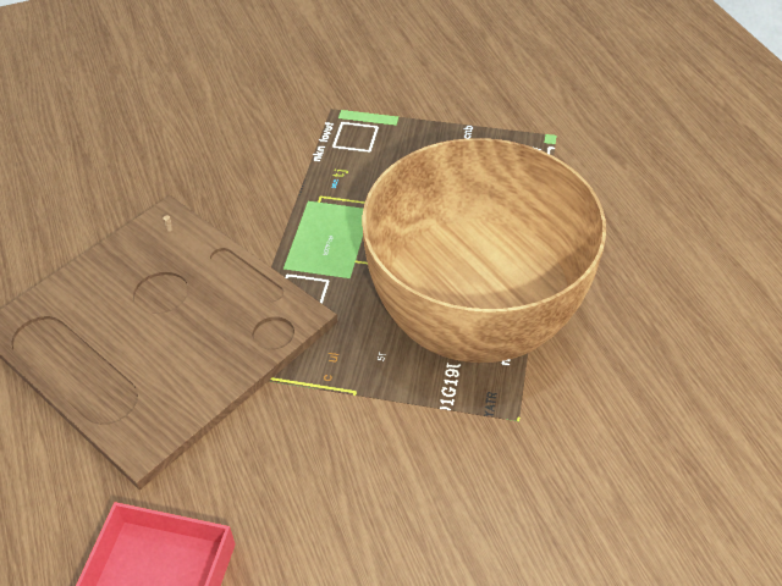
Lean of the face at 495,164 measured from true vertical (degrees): 5
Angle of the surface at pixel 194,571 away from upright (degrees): 90
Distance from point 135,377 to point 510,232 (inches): 12.1
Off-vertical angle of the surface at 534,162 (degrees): 2
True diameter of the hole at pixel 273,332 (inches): 1.2
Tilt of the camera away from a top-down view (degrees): 40
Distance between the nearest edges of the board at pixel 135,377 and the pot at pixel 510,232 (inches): 1.4
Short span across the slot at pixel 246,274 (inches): 0.7
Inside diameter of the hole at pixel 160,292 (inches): 1.6
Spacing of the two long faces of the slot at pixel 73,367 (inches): 1.5
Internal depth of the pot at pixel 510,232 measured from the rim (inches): 2.9
